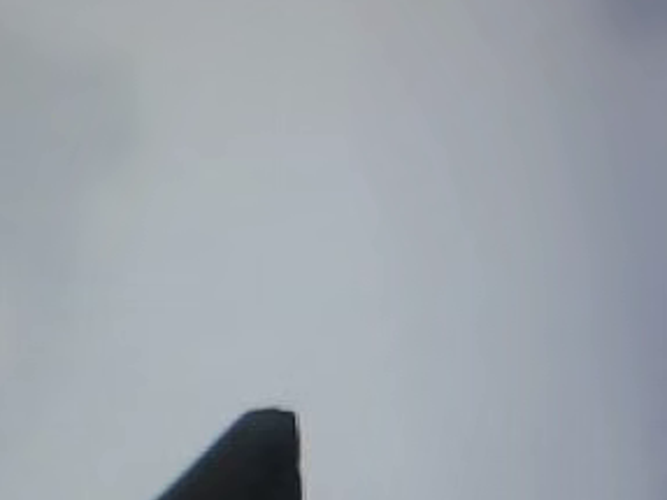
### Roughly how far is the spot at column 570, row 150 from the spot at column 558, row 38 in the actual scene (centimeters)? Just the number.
3.2

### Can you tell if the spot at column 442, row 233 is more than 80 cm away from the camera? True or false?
False

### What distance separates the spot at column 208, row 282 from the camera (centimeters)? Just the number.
33.0

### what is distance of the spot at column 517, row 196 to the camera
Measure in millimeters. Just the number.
320

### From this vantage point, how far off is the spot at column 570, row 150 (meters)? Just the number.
0.318

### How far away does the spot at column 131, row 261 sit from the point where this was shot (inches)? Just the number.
13.1

